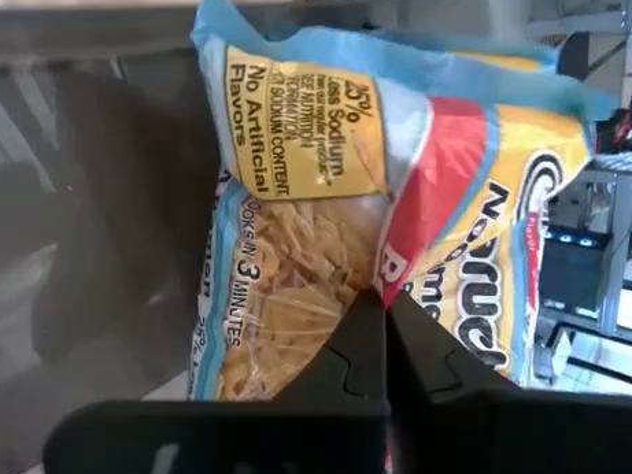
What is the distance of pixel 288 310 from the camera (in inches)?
4.31

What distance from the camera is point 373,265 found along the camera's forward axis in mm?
104

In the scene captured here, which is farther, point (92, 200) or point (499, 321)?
point (92, 200)

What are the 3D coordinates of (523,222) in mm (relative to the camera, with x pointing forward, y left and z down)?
(110, -53, -4)

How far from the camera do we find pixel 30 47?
12.3 centimetres

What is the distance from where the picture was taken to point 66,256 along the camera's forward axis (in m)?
0.139

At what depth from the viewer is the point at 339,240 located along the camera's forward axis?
0.106 m

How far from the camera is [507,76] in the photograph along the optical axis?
107 millimetres

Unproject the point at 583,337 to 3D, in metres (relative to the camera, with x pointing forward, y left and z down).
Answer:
(3.199, -1.992, 0.750)

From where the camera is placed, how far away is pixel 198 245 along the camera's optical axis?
6.74 inches

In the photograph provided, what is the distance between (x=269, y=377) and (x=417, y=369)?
53 mm

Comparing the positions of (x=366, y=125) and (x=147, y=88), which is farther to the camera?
(x=147, y=88)

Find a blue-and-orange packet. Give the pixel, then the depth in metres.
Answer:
(366, 219), 0.104 metres

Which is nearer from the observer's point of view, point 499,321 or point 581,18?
point 499,321

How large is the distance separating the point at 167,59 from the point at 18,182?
61 mm

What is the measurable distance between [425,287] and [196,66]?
11.3 cm

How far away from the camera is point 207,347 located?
0.118m
